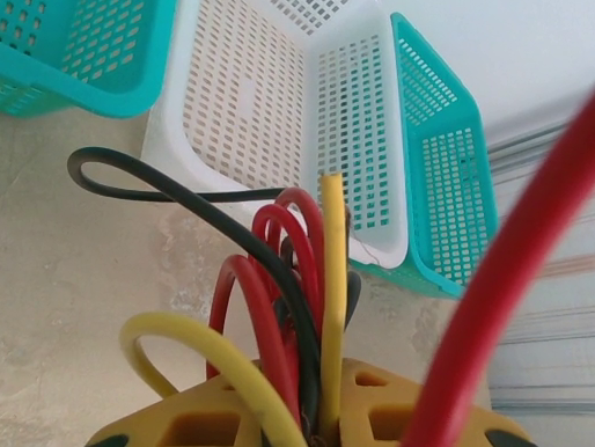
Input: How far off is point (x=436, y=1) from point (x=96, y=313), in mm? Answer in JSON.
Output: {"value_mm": 628}
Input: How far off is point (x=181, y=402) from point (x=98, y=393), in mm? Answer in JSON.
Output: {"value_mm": 257}
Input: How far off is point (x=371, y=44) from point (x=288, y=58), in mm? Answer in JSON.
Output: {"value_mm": 99}
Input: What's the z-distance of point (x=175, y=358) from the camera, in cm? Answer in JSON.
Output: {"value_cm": 33.8}
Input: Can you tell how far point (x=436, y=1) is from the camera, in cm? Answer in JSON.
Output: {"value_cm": 65.8}
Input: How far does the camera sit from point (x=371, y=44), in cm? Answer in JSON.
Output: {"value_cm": 53.0}
